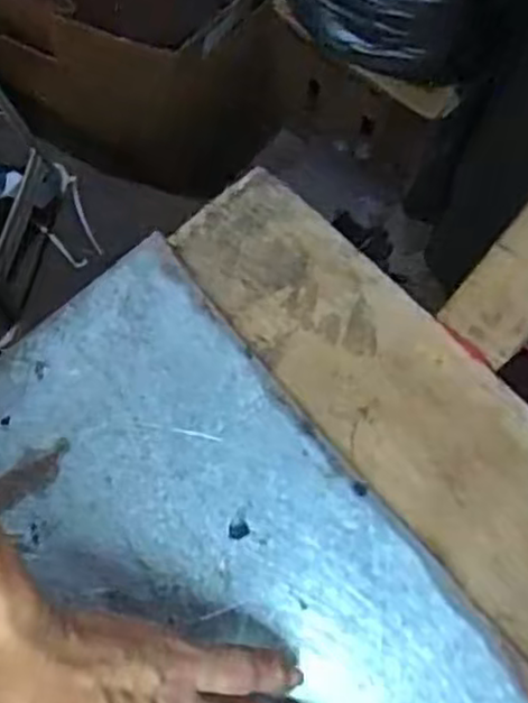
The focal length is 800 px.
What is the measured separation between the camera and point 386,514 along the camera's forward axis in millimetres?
381

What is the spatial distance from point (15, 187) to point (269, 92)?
0.504m

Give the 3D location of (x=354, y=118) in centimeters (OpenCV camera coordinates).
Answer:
(15.0, -38.8, 131.1)

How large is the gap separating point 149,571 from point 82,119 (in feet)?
3.820

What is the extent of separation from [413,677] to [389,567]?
0.043 metres

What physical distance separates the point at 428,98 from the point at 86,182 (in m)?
0.628

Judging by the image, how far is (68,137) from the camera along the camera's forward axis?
1395 millimetres

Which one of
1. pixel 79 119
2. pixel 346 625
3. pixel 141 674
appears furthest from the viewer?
pixel 79 119

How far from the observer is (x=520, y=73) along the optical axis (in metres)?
1.176

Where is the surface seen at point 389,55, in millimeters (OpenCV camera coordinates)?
(190, -449, 1190)

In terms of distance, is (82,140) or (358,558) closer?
(358,558)

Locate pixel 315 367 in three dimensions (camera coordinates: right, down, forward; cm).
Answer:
(2.4, 0.6, 40.2)

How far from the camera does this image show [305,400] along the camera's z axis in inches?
15.61

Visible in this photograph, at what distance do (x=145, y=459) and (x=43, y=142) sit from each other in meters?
1.153

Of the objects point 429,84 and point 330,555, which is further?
point 429,84

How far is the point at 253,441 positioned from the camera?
0.384 meters

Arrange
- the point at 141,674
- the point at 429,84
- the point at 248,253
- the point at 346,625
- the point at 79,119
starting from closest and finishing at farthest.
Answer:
the point at 141,674, the point at 346,625, the point at 248,253, the point at 429,84, the point at 79,119

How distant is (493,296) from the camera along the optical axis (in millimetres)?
376

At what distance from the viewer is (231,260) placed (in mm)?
414

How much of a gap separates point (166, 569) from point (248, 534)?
1.56 inches

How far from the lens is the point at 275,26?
1.239 m

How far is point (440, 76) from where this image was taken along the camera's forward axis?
120.2 centimetres

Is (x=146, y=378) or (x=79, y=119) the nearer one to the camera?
(x=146, y=378)
